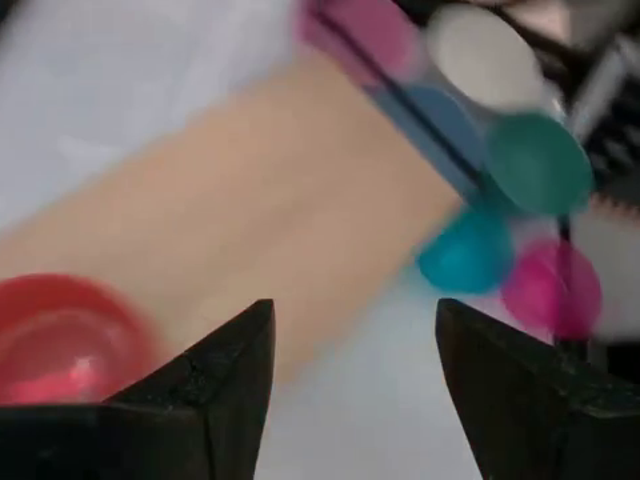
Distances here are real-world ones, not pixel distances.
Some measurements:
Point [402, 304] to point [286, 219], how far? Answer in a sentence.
The real-world distance between point [402, 304] and point [286, 219] is approximately 9.2 inches.
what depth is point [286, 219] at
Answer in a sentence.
The distance from the camera to point [286, 219] is 13.2 inches.
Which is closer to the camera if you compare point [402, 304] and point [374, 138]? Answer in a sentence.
When point [402, 304] and point [374, 138] are compared by distance to the camera, the closer is point [374, 138].
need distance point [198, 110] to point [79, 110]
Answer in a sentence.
As the crow flies, point [198, 110] to point [79, 110] is 5.1 inches.
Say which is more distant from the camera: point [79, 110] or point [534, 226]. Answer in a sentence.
Between point [79, 110] and point [534, 226], the greater distance from the camera belongs to point [534, 226].
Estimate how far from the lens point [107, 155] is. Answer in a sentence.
The depth at point [107, 155] is 18.5 inches.
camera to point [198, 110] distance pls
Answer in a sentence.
Along the camera's viewing axis, point [198, 110] is 20.4 inches out.
